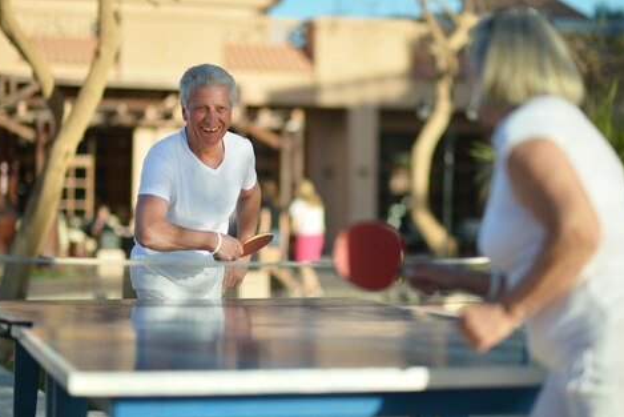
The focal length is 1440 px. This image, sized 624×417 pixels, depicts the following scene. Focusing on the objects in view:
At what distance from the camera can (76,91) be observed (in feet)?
101

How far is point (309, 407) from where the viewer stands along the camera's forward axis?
3129 millimetres

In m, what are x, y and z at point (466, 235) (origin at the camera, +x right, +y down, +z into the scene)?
(3.91, 0.67, 36.52)

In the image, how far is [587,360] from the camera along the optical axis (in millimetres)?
2971

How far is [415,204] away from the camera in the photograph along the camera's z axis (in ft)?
99.8

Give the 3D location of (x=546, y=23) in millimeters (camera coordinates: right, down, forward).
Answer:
(518, -409, 3184)

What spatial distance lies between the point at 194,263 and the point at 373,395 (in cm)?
222

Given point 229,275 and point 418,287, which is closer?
point 418,287

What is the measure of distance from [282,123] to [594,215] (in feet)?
91.1

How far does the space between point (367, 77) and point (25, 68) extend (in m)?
8.58

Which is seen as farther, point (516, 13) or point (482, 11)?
point (482, 11)

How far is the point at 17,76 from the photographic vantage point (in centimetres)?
2853

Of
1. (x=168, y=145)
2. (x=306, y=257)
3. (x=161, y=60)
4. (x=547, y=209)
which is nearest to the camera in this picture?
(x=547, y=209)

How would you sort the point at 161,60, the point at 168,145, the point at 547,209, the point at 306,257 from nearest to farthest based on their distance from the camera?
1. the point at 547,209
2. the point at 168,145
3. the point at 306,257
4. the point at 161,60

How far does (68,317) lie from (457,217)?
3529 centimetres

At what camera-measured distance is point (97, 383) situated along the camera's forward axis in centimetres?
291

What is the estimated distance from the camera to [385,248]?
340cm

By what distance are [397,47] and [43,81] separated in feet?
79.3

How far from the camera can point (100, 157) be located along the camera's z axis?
113 ft

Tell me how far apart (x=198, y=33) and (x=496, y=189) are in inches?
1238

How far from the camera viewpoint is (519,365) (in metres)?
3.29

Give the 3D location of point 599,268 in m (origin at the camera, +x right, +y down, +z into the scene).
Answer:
(0.60, 0.12, 3.01)

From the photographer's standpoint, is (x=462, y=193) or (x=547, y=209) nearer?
(x=547, y=209)
